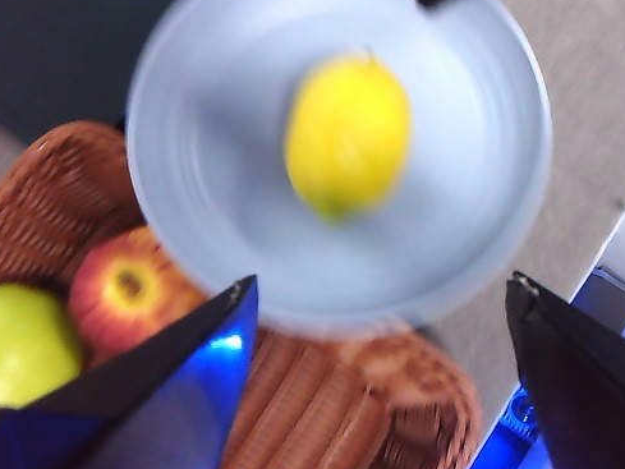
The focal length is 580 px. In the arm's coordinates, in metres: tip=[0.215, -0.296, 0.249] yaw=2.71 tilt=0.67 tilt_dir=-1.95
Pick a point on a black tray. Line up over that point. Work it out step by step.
Black tray: pixel (63, 8)
Spot straight below the gripper: (401, 332)
Gap right in the image ≈ -0.240 m
Gap up in the image ≈ 0.233 m
Image right, in the arm's axes = (cos(yaw), sin(yaw)) = (cos(2.71), sin(2.71)) = (-0.908, 0.418)
Image up, in the arm's axes = (-sin(yaw), cos(yaw)) = (-0.418, -0.908)
Move = gap right × image right + gap up × image up = -0.240 × (-0.908, 0.418) + 0.233 × (-0.418, -0.908) = (0.121, -0.312) m
Target = tip + move = (0.215, -0.296) + (0.121, -0.312) = (0.336, -0.608) m
Length of the move = √(0.121² + (-0.312)²) = 0.335 m
Lined up to begin with (within 0.02 m)? 0.335 ≥ 0.02, so no
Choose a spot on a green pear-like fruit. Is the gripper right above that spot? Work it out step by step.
Green pear-like fruit: pixel (23, 353)
Spot straight below the gripper: (401, 332)
Gap right in the image ≈ -0.193 m
Gap up in the image ≈ -0.007 m
Image right, in the arm's axes = (cos(yaw), sin(yaw)) = (cos(2.71), sin(2.71)) = (-0.908, 0.418)
Image up, in the arm's axes = (-sin(yaw), cos(yaw)) = (-0.418, -0.908)
Move = gap right × image right + gap up × image up = -0.193 × (-0.908, 0.418) + (-0.007) × (-0.418, -0.908) = (0.178, -0.074) m
Target = tip + move = (0.215, -0.296) + (0.178, -0.074) = (0.393, -0.370) m
Length of the move = √(0.178² + (-0.074)²) = 0.193 m
Lined up (within 0.02 m)? 0.193 ≥ 0.02, so no
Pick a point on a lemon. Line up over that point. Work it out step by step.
Lemon: pixel (350, 118)
Spot straight below the gripper: (401, 332)
Gap right in the image ≈ -0.017 m
Gap up in the image ≈ 0.083 m
Image right, in the arm's axes = (cos(yaw), sin(yaw)) = (cos(2.71), sin(2.71)) = (-0.908, 0.418)
Image up, in the arm's axes = (-sin(yaw), cos(yaw)) = (-0.418, -0.908)
Move = gap right × image right + gap up × image up = -0.017 × (-0.908, 0.418) + 0.083 × (-0.418, -0.908) = (-0.019, -0.082) m
Target = tip + move = (0.215, -0.296) + (-0.019, -0.082) = (0.196, -0.378) m
Length of the move = √((-0.019)² + (-0.082)²) = 0.084 m
Lined up to begin with (within 0.02 m)? 0.084 ≥ 0.02, so no
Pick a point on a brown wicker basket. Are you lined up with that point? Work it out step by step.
Brown wicker basket: pixel (384, 408)
Spot straight below the gripper: (401, 332)
Gap right in the image ≈ -0.012 m
Gap up in the image ≈ -0.040 m
Image right, in the arm's axes = (cos(yaw), sin(yaw)) = (cos(2.71), sin(2.71)) = (-0.908, 0.418)
Image up, in the arm's axes = (-sin(yaw), cos(yaw)) = (-0.418, -0.908)
Move = gap right × image right + gap up × image up = -0.012 × (-0.908, 0.418) + (-0.040) × (-0.418, -0.908) = (0.028, 0.031) m
Target = tip + move = (0.215, -0.296) + (0.028, 0.031) = (0.243, -0.265) m
Length of the move = √(0.028² + 0.031²) = 0.042 m
Lined up (within 0.02 m)? 0.042 ≥ 0.02, so no
